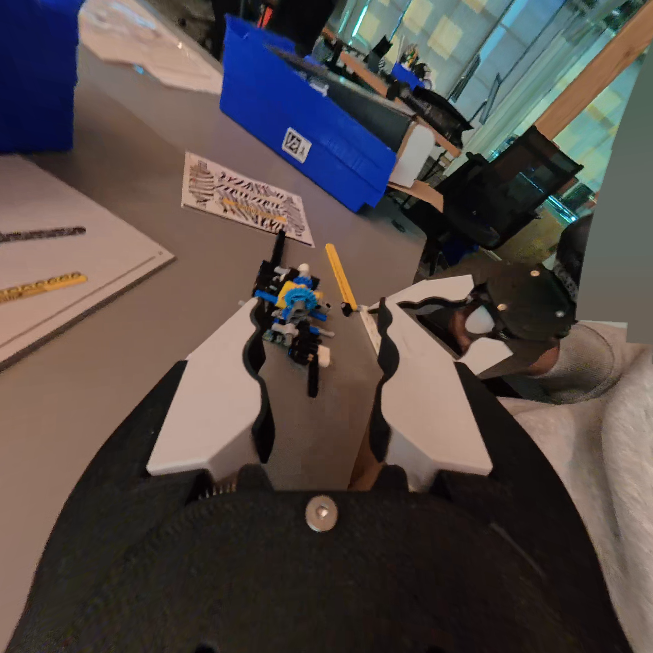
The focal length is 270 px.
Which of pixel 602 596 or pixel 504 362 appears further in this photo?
pixel 504 362

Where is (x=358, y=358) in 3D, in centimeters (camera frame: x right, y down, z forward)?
(3.0, 3.0, 25.9)

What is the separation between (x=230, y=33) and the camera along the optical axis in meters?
0.35

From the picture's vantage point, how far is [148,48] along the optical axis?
0.42 meters

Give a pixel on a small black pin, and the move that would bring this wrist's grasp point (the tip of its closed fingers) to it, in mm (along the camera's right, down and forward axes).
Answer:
(348, 309), offset (22, -3, 132)

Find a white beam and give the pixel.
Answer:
(371, 325)

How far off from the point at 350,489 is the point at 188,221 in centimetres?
26.0

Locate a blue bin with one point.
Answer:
(304, 116)

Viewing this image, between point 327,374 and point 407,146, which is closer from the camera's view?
point 327,374

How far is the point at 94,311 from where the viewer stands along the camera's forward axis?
6.56 inches

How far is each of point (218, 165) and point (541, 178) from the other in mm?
2322

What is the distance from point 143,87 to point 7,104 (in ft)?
0.78

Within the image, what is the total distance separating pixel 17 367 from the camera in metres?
0.13

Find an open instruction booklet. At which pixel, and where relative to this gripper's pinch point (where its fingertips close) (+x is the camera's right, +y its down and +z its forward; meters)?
[70,265], offset (-0.161, -0.024, 0.020)

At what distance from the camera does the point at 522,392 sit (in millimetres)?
340

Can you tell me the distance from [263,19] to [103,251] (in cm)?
361.1

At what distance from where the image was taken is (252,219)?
303 mm

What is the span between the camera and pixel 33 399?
13.0cm

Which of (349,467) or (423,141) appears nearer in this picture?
(349,467)

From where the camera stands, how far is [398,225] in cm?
52.8

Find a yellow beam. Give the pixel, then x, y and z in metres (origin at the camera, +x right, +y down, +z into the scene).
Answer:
(339, 275), at (0.015, -0.059, 0.316)

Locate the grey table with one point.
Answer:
[169, 346]

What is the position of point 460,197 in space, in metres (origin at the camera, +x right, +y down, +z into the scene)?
(1.015, -0.979, 2.073)
